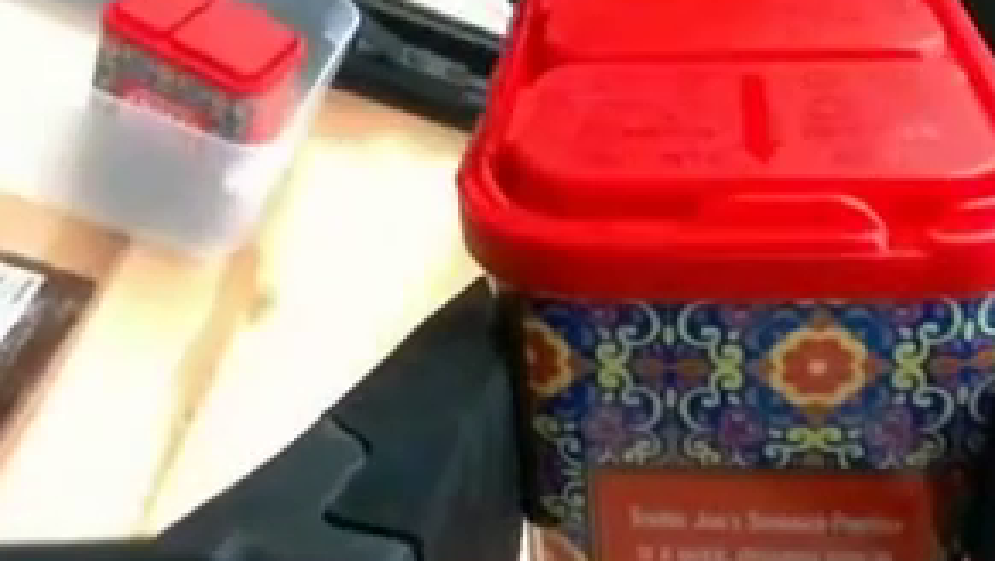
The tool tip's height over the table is 26 centimeters.
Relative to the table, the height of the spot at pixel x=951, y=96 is 30 centimeters.
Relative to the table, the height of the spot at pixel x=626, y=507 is 26 centimeters.
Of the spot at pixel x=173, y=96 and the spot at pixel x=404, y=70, the spot at pixel x=404, y=70 is lower.
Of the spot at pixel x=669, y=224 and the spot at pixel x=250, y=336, the spot at pixel x=250, y=336 is lower.
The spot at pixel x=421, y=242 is 0 centimeters above the table.
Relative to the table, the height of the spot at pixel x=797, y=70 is 29 centimeters.
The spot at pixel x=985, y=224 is 29 centimeters above the table.
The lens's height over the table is 33 centimeters.
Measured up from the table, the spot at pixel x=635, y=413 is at 27 centimeters.
